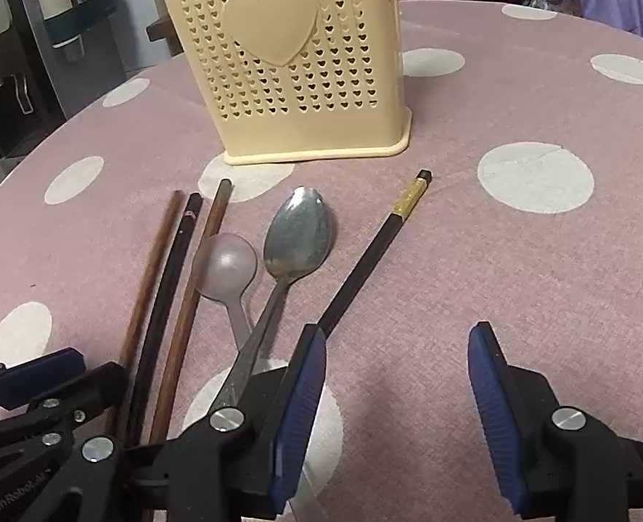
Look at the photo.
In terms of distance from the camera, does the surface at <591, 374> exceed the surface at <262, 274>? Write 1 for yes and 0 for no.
0

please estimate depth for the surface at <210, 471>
0.070m

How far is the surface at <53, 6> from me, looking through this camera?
0.680m

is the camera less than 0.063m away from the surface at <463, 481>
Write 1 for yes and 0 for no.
0

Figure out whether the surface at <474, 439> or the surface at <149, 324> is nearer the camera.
The surface at <474, 439>

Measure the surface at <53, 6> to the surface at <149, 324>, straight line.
0.849m

